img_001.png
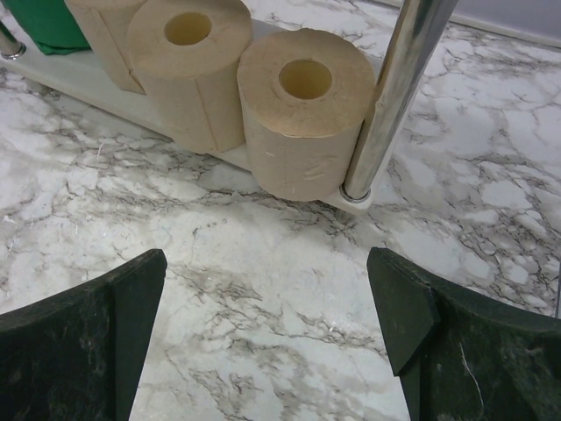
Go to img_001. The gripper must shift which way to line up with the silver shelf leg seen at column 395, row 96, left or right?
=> right
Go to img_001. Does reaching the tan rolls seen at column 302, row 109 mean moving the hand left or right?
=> right
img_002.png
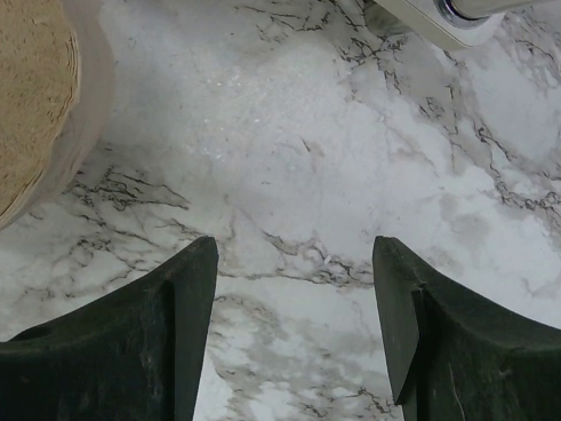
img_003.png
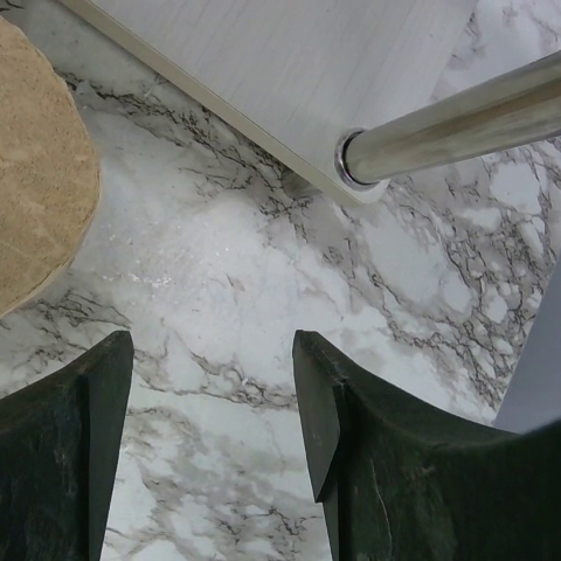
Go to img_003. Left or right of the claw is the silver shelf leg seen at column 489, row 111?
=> right
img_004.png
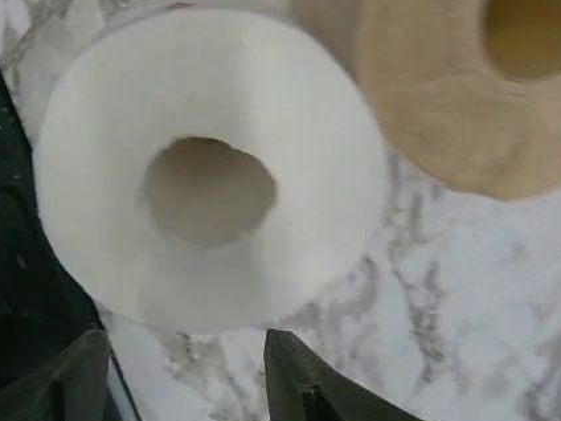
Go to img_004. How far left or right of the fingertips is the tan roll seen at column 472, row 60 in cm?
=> 8 right
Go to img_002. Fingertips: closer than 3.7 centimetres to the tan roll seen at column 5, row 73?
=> No
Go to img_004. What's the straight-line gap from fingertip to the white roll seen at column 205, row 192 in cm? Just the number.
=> 5
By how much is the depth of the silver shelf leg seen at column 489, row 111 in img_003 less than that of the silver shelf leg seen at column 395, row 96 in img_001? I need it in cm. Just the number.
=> 6
